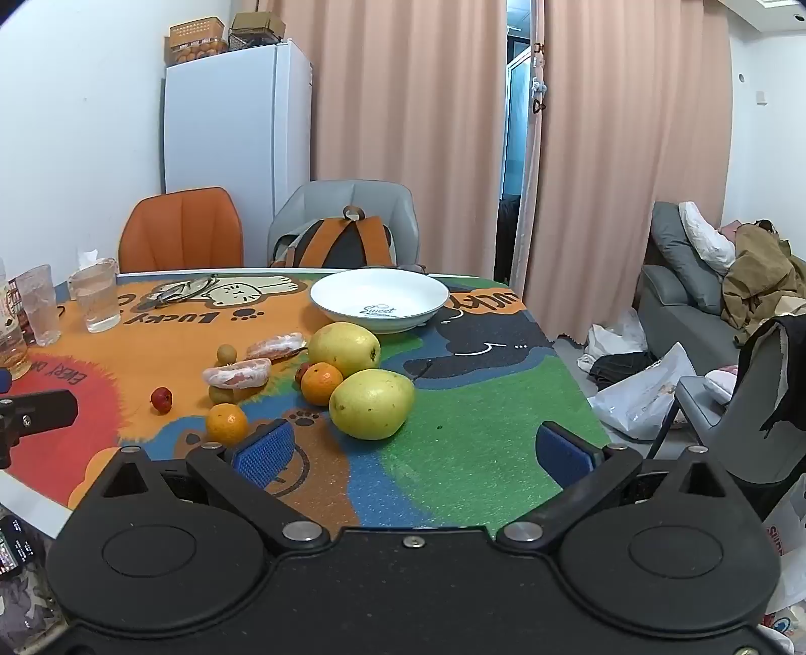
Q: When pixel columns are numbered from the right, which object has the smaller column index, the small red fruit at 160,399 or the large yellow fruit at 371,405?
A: The large yellow fruit.
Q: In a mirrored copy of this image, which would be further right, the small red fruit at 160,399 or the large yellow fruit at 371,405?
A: The small red fruit.
